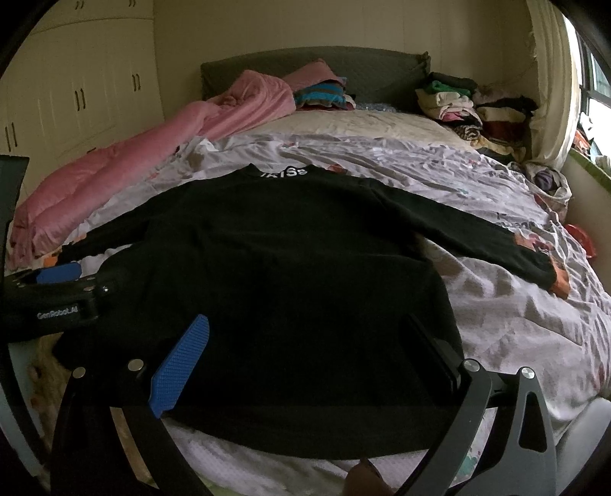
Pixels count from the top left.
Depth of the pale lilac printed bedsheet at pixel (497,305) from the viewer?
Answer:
roughly 178mm
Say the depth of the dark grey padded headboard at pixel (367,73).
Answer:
roughly 1520mm
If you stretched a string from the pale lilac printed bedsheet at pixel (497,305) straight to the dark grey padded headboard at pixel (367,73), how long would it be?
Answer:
roughly 2090mm
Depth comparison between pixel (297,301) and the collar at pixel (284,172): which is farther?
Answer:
the collar at pixel (284,172)
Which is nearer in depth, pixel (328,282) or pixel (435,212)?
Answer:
pixel (328,282)
